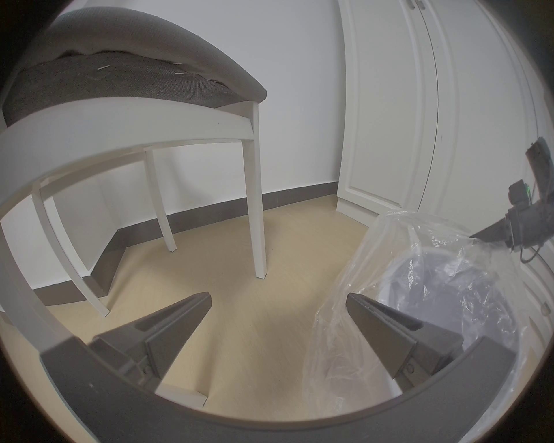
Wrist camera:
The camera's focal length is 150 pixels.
**How much extra depth does the surface at [252, 287] have over the surface at [250, 95]? No need to be exact.**
8 inches

**Tell me which of the surface at [180, 154] and the surface at [233, 129] is more distant from the lens.**
the surface at [180, 154]

**How far is the surface at [321, 289] from me, looking through this camera? No need to be exact.**
15 inches

**Estimate the distance that separates the surface at [321, 289] and the surface at [250, 95]. No need to be exact.**
18 inches

**Estimate the distance between the camera and the surface at [291, 109]. No need to be exact.**
24 inches

**I want to know how far the surface at [252, 287] is from the surface at [291, 109]. No need to be exact.**
31 inches

**40 inches: is the surface at [336, 243] farther than that from the camera? Answer yes or no.**
no

